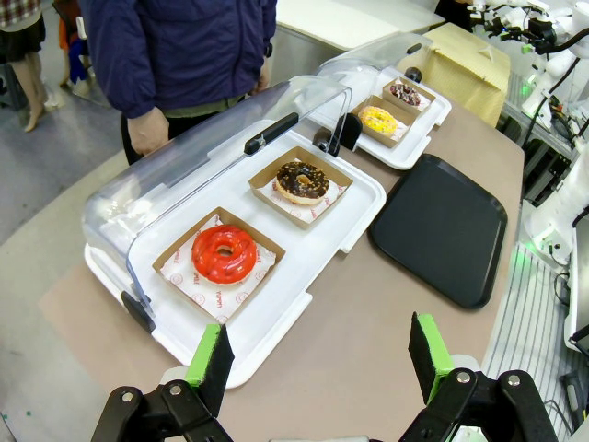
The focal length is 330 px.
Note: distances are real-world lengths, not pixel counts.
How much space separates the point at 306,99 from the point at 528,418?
1.740ft

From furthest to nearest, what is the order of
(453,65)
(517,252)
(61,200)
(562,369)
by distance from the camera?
(61,200), (453,65), (517,252), (562,369)

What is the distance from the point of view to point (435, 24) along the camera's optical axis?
1670mm

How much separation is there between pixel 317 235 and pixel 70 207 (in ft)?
5.31

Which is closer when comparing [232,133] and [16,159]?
[232,133]

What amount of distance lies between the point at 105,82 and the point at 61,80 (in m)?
2.56

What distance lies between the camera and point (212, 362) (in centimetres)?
11.2

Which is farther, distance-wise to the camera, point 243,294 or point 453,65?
point 453,65

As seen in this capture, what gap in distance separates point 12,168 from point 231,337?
223.1 centimetres

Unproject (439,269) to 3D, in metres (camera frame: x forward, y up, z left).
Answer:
(0.558, -0.078, -0.261)

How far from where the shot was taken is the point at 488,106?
1.07m

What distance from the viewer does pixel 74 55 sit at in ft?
5.94

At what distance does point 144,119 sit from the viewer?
631mm

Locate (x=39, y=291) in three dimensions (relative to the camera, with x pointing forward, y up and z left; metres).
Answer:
(1.242, -0.313, 1.220)

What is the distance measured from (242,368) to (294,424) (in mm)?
99

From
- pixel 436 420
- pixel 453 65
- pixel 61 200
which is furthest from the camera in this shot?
pixel 61 200

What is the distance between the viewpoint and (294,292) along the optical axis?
1.566 ft

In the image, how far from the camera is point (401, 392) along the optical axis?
41.4 cm

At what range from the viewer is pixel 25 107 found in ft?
6.58

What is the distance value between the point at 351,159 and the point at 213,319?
1.440 feet

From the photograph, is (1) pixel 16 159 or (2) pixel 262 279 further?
(1) pixel 16 159

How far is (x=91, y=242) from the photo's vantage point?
377 millimetres

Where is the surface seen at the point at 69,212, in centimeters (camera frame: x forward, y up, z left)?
(153.0, 7.5, 122.4)
